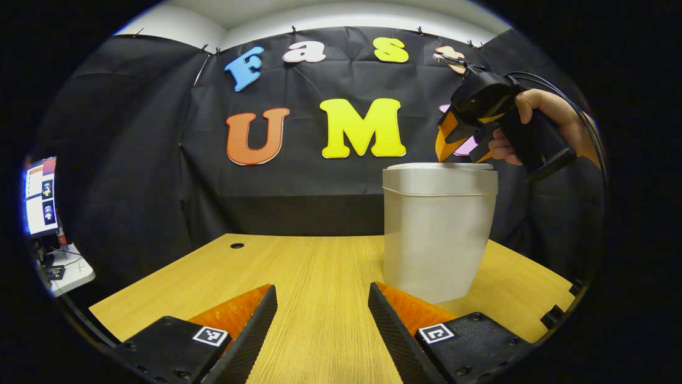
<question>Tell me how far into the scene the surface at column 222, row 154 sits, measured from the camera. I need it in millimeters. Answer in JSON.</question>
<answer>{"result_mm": 716}</answer>
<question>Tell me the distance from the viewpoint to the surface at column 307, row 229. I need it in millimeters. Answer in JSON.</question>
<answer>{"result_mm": 742}</answer>
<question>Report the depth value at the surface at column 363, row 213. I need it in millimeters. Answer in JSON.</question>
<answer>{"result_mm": 755}</answer>
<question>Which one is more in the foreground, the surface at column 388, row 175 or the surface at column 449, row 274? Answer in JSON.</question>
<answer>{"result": "surface at column 449, row 274"}</answer>
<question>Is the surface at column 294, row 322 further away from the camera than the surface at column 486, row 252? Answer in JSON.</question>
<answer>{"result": false}</answer>
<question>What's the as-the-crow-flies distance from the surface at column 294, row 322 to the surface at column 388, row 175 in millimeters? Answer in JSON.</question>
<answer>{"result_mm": 333}</answer>
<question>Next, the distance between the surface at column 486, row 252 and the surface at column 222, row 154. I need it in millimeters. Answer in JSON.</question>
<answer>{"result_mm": 1078}</answer>
